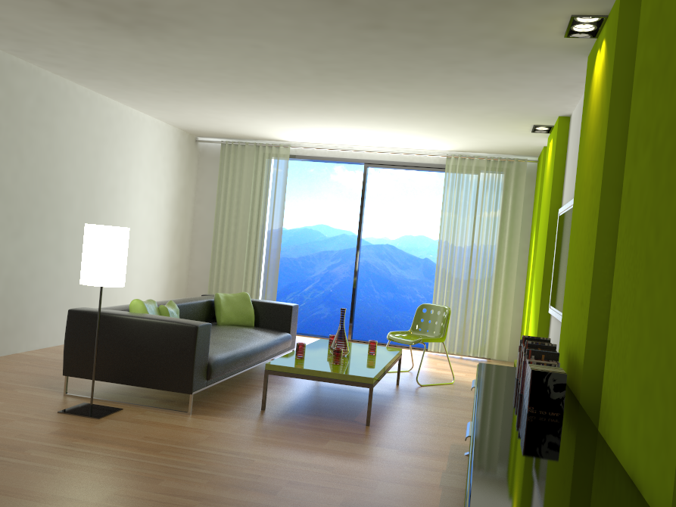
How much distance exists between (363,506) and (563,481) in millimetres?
1409

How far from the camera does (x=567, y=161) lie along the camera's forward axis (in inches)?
237

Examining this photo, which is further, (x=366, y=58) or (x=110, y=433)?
(x=366, y=58)

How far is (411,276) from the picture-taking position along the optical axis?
595 inches

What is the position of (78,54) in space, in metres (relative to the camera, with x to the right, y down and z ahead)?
(-2.15, -1.64, 5.58)

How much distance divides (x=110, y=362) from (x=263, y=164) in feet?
16.5

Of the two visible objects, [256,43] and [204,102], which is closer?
[256,43]

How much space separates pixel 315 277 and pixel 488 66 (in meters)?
10.7

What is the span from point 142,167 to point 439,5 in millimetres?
5246

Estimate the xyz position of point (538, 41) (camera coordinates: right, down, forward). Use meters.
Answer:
(1.25, -1.32, 4.20)

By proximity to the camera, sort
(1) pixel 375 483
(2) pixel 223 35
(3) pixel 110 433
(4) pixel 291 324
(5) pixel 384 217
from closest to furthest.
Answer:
(1) pixel 375 483, (3) pixel 110 433, (2) pixel 223 35, (4) pixel 291 324, (5) pixel 384 217

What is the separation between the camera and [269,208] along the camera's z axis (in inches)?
363

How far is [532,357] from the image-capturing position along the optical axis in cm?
341

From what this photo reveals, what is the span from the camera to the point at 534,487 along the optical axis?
6.46 ft

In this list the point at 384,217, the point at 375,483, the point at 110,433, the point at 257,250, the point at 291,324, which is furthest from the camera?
the point at 384,217

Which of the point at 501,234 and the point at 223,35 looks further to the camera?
the point at 501,234

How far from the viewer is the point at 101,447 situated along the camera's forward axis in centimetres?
374

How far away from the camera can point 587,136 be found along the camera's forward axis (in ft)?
13.3

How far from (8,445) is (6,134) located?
126 inches

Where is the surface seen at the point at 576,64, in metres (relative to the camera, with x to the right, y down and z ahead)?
(1.63, -1.29, 4.60)

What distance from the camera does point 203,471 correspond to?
351cm

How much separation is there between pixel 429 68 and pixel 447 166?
382cm

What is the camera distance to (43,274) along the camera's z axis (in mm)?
6465
